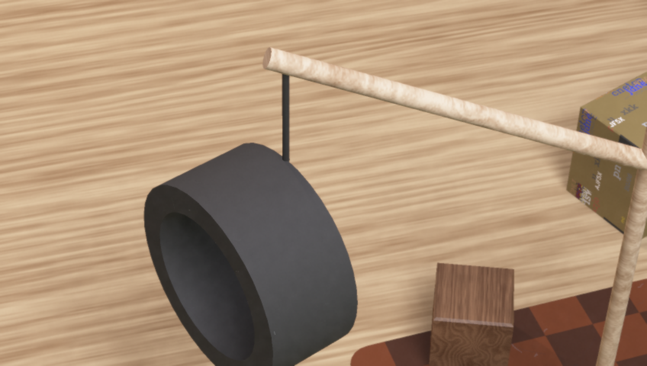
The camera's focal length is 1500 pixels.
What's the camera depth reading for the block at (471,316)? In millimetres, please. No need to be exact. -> Around 906 mm.
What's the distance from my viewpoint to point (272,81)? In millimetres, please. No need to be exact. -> Around 1148 mm.
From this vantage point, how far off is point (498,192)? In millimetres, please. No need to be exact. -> Around 1060 mm.
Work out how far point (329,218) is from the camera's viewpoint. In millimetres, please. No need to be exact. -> Around 666 mm.
